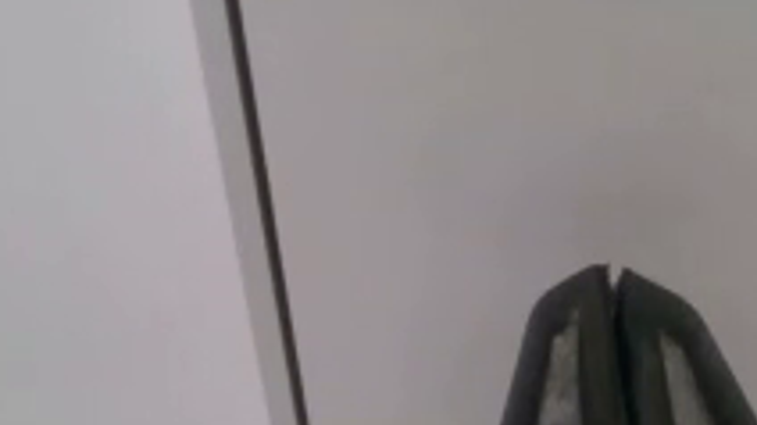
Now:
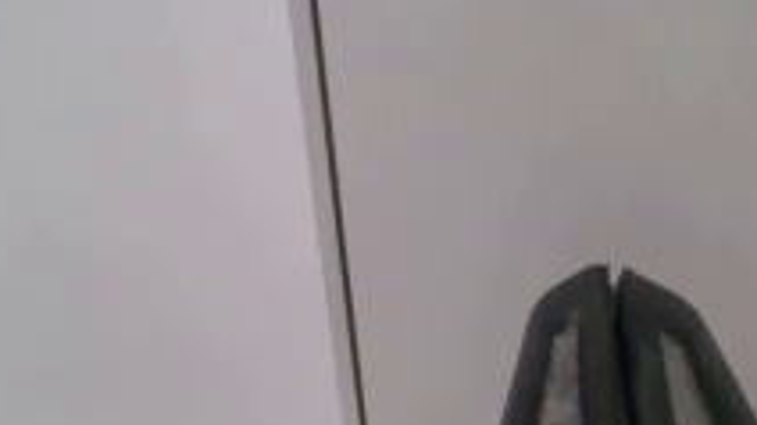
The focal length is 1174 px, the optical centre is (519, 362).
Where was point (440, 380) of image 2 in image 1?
[405, 310]
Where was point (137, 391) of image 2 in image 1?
[17, 363]
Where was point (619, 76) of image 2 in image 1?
out of view
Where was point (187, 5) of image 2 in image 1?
out of view
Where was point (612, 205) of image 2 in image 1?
out of view
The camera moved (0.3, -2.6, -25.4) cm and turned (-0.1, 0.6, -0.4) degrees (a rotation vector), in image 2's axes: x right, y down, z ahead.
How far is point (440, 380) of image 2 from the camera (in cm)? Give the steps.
Match in image 1: (405, 310)
Lens distortion: small
Without the rotation = (405, 310) rotated by (0.1, -0.6, 0.4) degrees = (393, 307)
Disparity in y = 307 - 380 = -73 px
Pixels from centre = 307 - 362 = -55 px
Depth = (focal length * move down - pixels from centre * move ahead) / disparity = (1174 * (-2.6) - (-55) * (-25.4)) / (-73) = (-3052.4 - 1397) / (-73) = -4449.4 / (-73) = 61.0 cm
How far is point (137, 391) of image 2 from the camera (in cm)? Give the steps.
Match in image 1: (17, 363)
Lens distortion: small
Without the rotation = (17, 363) rotated by (0.1, -0.6, 0.4) degrees = (2, 357)
Disparity in x = 2 - 137 = -135 px
Pixels from centre = 2 - 519 = -517 px
Depth = (focal length * move right - pixels from centre * move ahead) / disparity = (1174 * 0.3 - (-517) * (-25.4)) / (-135) = (352.2 - 13131.8) / (-135) = -12779.6 / (-135) = 94.7 cm
